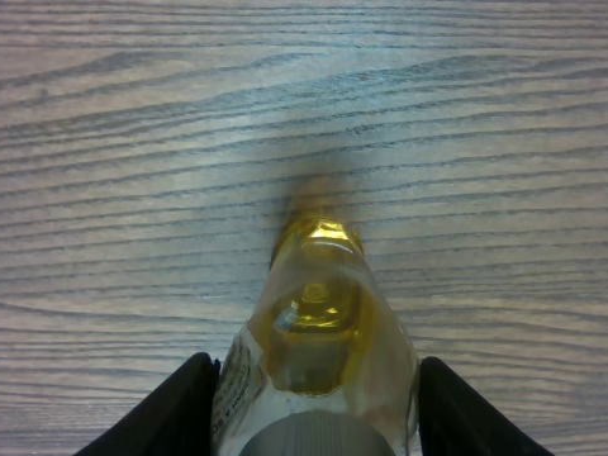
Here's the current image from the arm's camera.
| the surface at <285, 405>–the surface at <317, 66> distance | 6 inches. |
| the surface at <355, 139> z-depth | 8 inches. |
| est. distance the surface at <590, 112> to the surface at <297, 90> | 6 inches. |
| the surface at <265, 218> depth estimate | 8 inches. |
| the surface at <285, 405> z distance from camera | 3 inches. |
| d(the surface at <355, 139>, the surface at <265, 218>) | 2 inches. |
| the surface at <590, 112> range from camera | 8 inches. |
